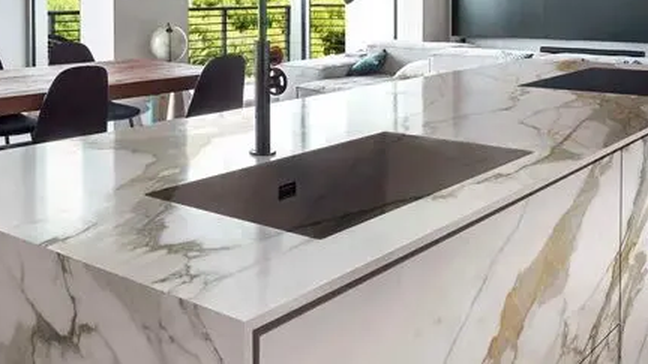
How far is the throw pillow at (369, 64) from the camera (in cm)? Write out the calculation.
Edge pixels: (347, 73), (386, 59)
Actual span ~ 37.7 cm
Apparent span = sqrt((386 - 347)**2 + (73 - 59)**2) = 41 px
Focal length ~ 860 px
Distance = focal length * actual span / apparent span = 860 * 37.7 / 41 = 790.8 cm
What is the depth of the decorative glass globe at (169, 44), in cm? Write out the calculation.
Edge pixels: (169, 23), (169, 61)
Actual span ~ 29.3 cm
Apparent span = 61 - 23 = 38 px
Distance = focal length * actual span / apparent span = 860 * 29.3 / 38 = 663.1 cm
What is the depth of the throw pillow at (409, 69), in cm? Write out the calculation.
Edge pixels: (393, 75), (429, 68)
Actual span ~ 30.6 cm
Apparent span = sqrt((429 - 393)**2 + (75 - 68)**2) = 37 px
Distance = focal length * actual span / apparent span = 860 * 30.6 / 37 = 711.2 cm
